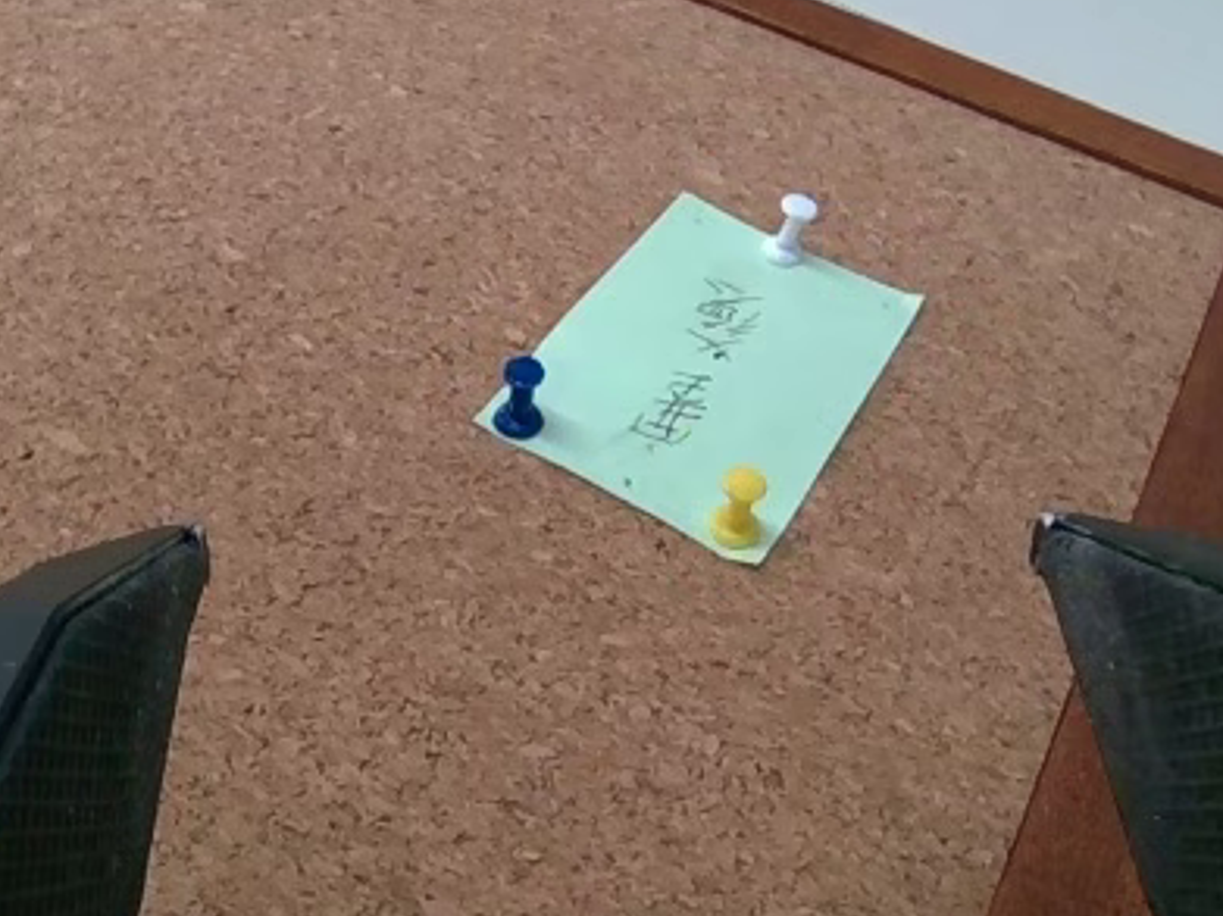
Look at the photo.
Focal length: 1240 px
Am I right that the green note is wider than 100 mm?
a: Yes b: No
b
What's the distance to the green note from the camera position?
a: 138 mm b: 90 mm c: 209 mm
c
